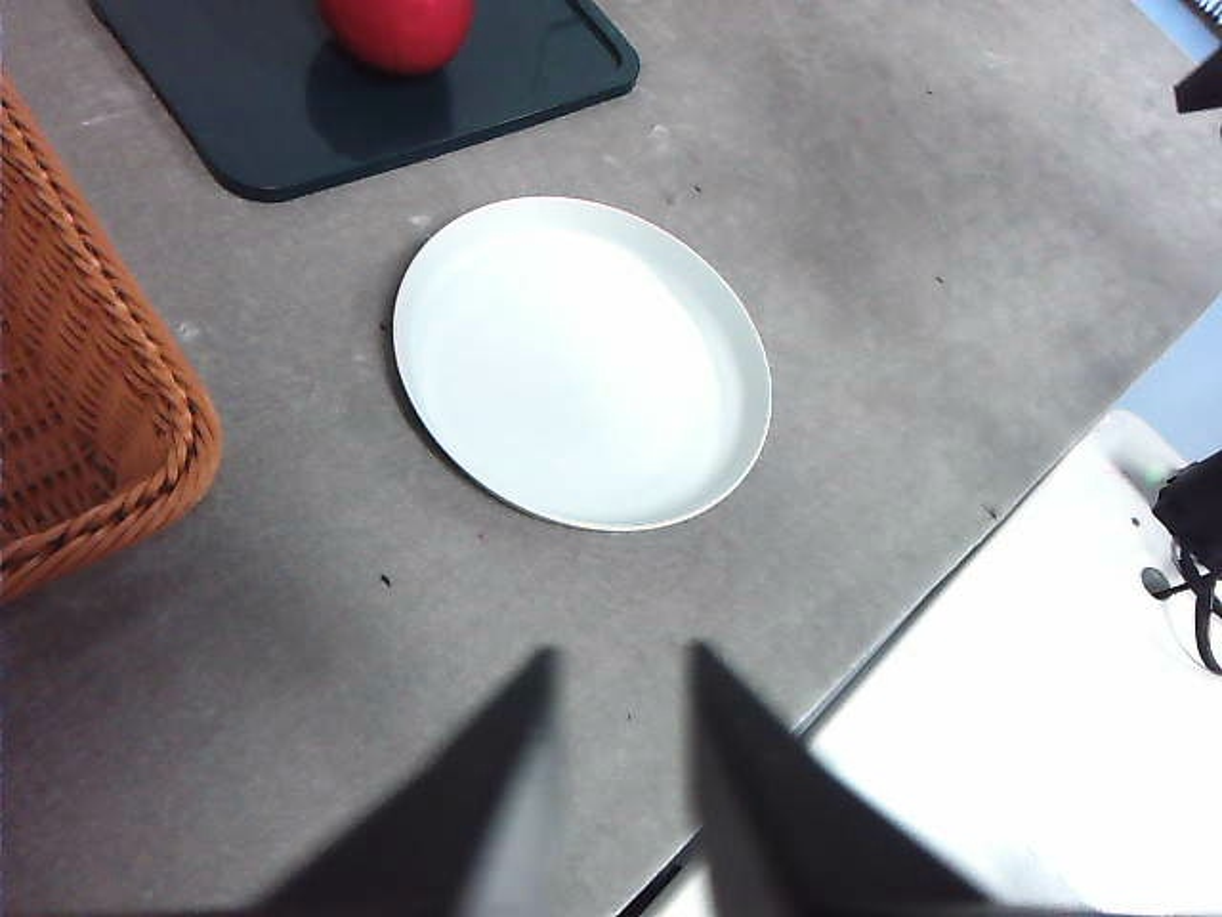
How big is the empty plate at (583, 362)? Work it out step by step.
Actual size ≈ 18.8 cm
Opposite edges: (421, 249), (743, 479)
Size in pixels = √((743 - 421)² + (479 - 249)²) = 396 px
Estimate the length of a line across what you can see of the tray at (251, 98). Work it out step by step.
Actual size ≈ 23.9 cm
Opposite edges: (161, 101), (608, 101)
Size in pixels = 608 - 161 = 447 px
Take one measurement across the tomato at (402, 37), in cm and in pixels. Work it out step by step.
Actual size ≈ 6.5 cm
Opposite edges: (337, 37), (466, 37)
Size in pixels = 466 - 337 = 129 px
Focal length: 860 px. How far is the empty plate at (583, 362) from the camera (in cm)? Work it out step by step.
Depth = focal length × actual size / size in pixels = 860 × 18.8 / 396 = 40.8 cm
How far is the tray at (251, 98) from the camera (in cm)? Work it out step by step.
Depth = focal length × actual size / size in pixels = 860 × 23.9 / 447 = 46.0 cm
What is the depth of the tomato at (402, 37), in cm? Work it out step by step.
Depth = focal length × actual size / size in pixels = 860 × 6.5 / 129 = 43.3 cm
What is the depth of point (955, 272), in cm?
56.2
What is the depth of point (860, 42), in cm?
64.8
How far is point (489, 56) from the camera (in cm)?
50.1
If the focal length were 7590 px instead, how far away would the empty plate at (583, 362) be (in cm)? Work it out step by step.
Depth = focal length × actual size / size in pixels = 7590 × 18.8 / 396 = 360.3 cm
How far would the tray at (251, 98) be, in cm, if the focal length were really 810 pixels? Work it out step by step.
Depth = focal length × actual size / size in pixels = 810 × 23.9 / 447 = 43.3 cm
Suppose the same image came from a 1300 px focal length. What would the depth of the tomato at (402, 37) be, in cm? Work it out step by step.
Depth = focal length × actual size / size in pixels = 1300 × 6.5 / 129 = 65.5 cm
